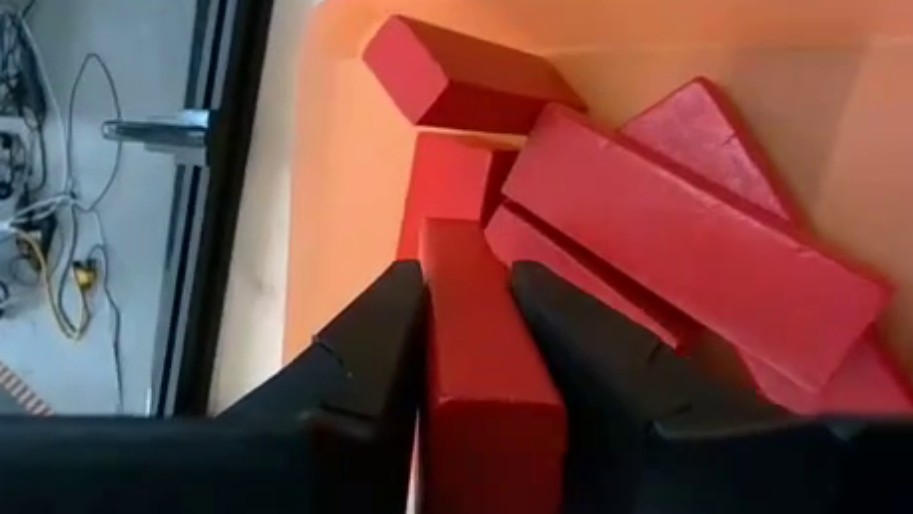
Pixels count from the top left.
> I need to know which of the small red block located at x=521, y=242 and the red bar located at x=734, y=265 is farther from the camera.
small red block
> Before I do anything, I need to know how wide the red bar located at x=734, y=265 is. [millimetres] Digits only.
28
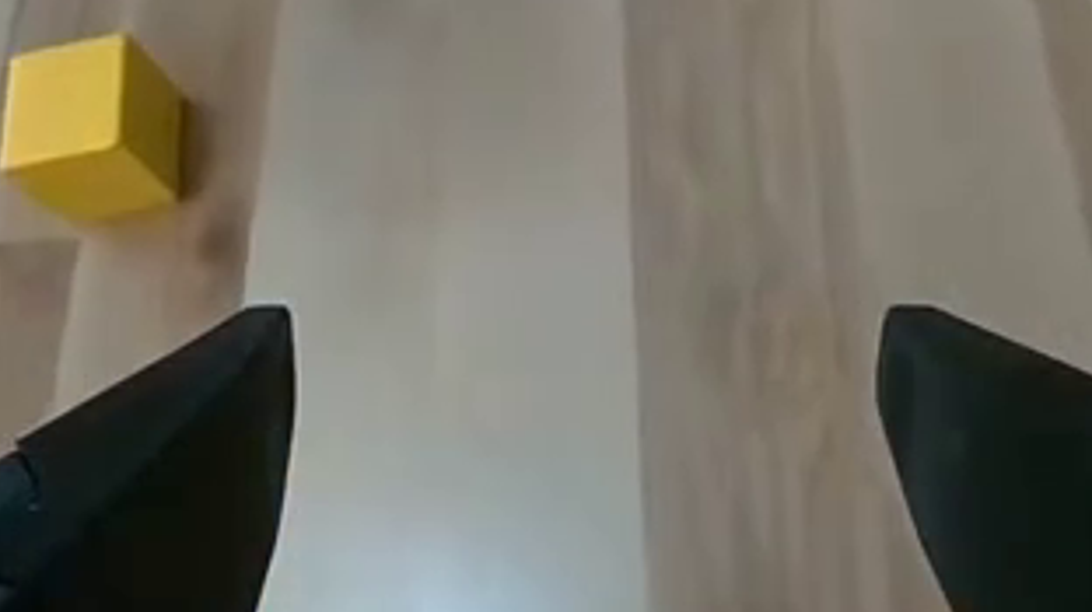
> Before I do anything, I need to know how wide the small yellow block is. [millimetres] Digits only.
39
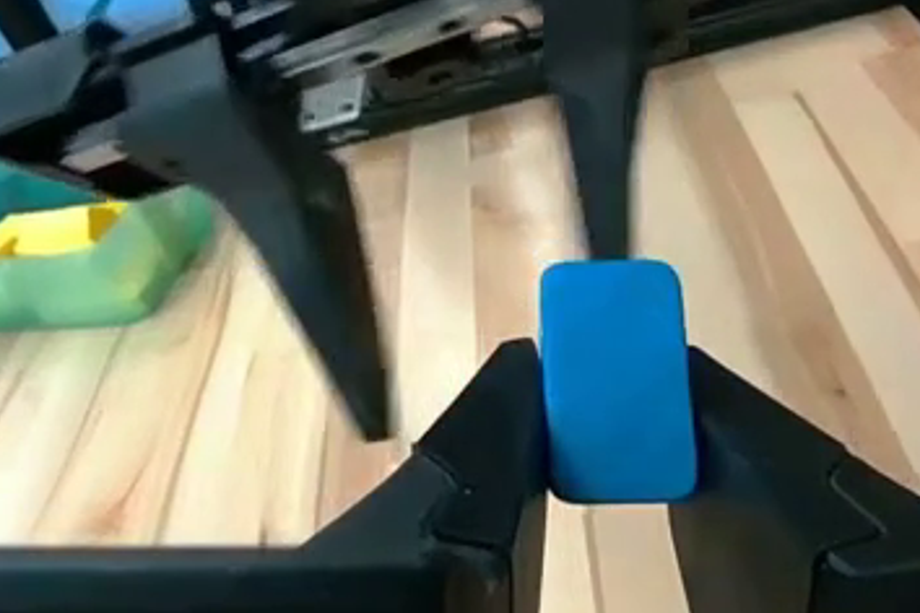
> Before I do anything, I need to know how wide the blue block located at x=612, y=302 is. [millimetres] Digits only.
15
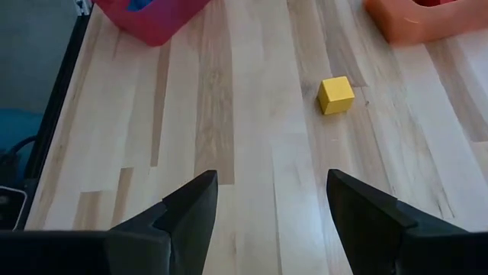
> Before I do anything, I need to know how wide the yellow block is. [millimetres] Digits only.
38
